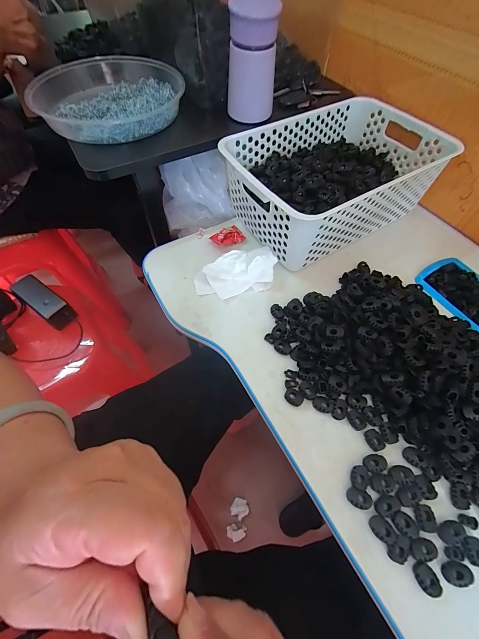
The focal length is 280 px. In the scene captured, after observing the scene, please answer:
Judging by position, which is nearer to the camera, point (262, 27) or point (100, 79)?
point (262, 27)

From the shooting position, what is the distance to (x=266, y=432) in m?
0.851

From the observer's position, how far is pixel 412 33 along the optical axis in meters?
0.444

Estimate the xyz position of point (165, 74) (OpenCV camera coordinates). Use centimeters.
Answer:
(-13.2, -43.7, 50.5)

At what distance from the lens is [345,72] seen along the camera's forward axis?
0.558 m

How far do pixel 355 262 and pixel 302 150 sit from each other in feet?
0.774

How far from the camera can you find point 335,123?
509mm

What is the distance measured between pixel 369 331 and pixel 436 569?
8.74 inches

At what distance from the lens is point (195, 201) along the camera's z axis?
497 mm

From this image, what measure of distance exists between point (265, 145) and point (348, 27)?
11.50 inches

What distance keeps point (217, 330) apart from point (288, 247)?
5.88 inches

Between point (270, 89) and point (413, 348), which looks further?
point (270, 89)

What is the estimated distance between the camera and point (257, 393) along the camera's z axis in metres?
0.331

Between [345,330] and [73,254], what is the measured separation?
793 mm

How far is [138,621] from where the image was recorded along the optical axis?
110 mm

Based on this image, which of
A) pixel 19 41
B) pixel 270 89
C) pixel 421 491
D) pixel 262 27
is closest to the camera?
pixel 421 491

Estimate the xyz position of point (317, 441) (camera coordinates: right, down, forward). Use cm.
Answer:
(8.4, 13.0, 30.3)

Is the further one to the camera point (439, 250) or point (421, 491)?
point (439, 250)

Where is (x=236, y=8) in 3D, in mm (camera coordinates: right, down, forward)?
(-4, -408, 371)

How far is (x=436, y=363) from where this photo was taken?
0.293m

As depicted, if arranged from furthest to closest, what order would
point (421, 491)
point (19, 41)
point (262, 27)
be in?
point (19, 41) → point (262, 27) → point (421, 491)

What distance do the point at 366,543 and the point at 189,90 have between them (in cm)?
65.1

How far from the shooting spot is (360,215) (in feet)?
1.283
